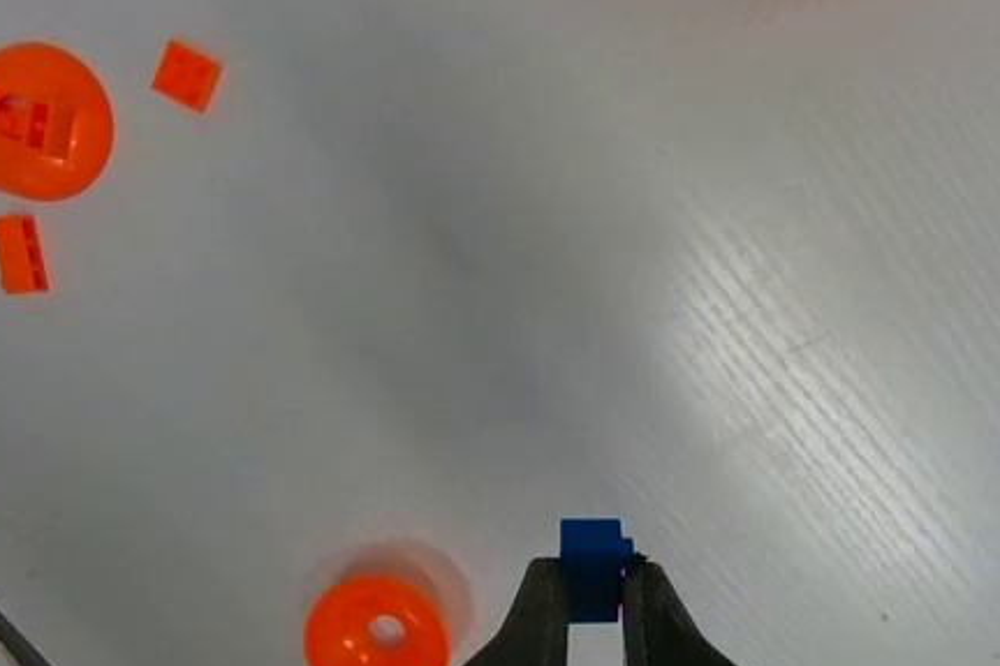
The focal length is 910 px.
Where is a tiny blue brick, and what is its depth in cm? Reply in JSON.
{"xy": [596, 551], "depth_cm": 13.7}
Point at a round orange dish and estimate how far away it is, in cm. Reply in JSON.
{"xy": [376, 632], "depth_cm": 29.7}
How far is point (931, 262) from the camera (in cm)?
28.1
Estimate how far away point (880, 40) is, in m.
0.269
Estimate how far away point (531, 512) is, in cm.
30.0
